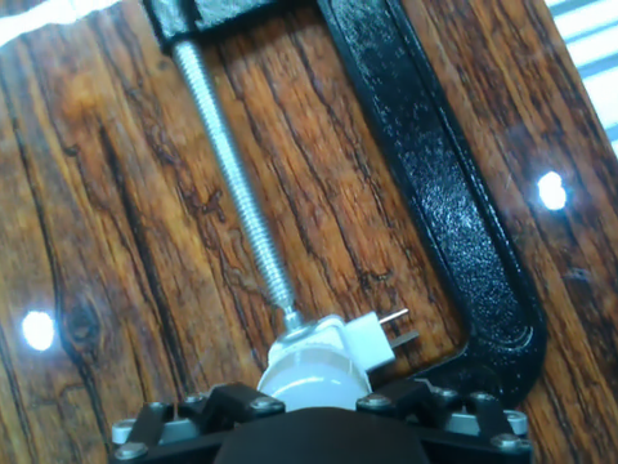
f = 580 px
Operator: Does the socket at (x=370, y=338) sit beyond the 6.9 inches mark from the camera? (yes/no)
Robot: yes
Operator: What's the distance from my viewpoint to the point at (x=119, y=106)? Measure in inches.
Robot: 13.8
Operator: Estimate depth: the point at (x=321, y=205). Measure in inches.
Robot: 13.3
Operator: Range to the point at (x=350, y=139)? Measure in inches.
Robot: 13.3
